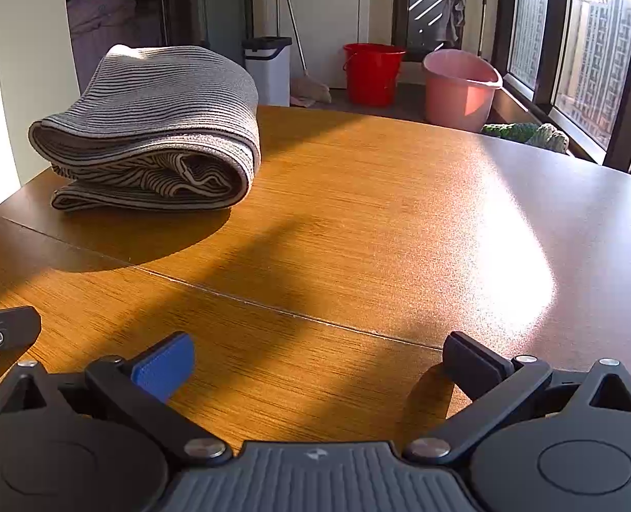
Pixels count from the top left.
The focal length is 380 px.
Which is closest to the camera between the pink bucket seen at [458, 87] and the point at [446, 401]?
the point at [446, 401]

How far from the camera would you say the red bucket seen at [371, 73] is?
1.877 meters

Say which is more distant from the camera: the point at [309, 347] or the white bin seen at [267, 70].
the white bin seen at [267, 70]

